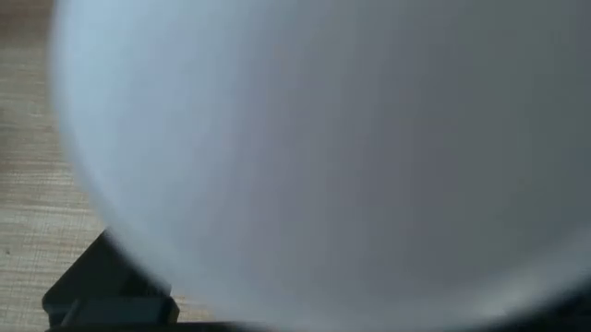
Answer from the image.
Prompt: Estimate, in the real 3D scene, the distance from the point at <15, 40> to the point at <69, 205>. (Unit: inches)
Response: approx. 6.8 inches

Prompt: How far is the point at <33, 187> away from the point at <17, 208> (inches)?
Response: approx. 0.7 inches

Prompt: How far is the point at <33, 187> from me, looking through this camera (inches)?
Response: approx. 9.2 inches

